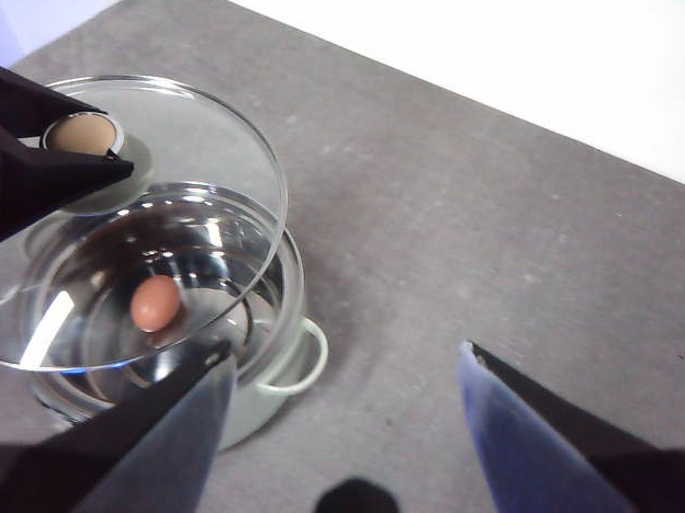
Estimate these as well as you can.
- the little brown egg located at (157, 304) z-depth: 46 cm
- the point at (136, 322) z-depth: 48 cm
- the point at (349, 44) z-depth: 84 cm
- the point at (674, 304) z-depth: 59 cm
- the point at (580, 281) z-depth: 60 cm
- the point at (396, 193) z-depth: 67 cm
